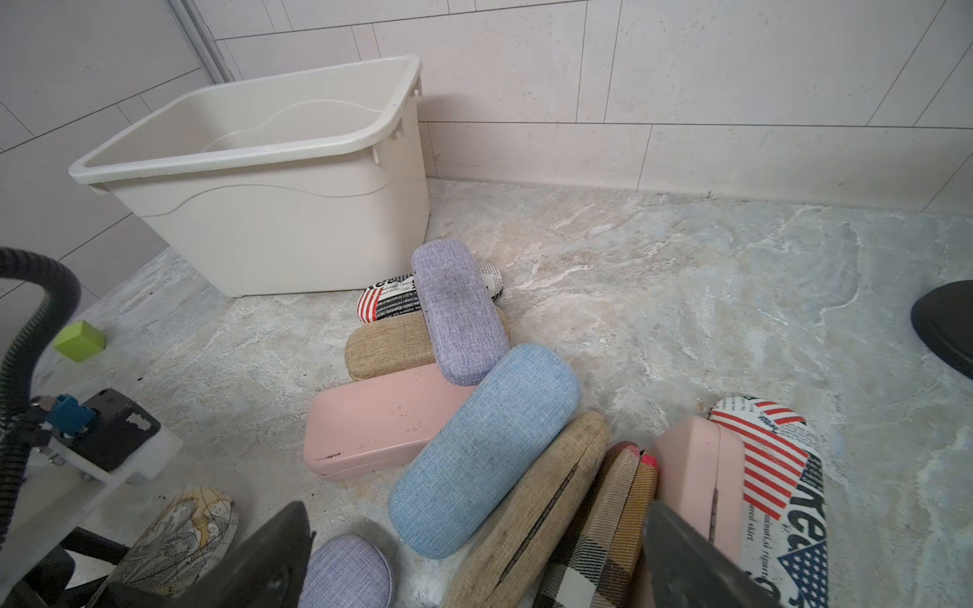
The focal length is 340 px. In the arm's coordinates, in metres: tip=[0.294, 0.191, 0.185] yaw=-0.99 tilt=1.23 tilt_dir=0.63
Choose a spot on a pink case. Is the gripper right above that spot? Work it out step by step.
Pink case: pixel (697, 450)
Where the gripper would land: (506, 590)
Gap right in the picture ≈ 0.114 m
Gap up in the picture ≈ 0.057 m
Picture right, in the arm's axes = (cos(yaw), sin(yaw)) = (cos(-0.99), sin(-0.99)) = (0.549, -0.836)
Picture up, in the arm's axes = (-sin(yaw), cos(yaw)) = (0.836, 0.549)
Move = gap right × picture right + gap up × picture up = 0.114 × (0.549, -0.836) + 0.057 × (0.836, 0.549) = (0.110, -0.064) m
Goal = tip + move = (0.294, 0.191) + (0.110, -0.064) = (0.404, 0.127) m
Length of the move = √(0.110² + (-0.064)²) = 0.127 m
Lined up (within 0.02 m)? 0.127 ≥ 0.02, so no
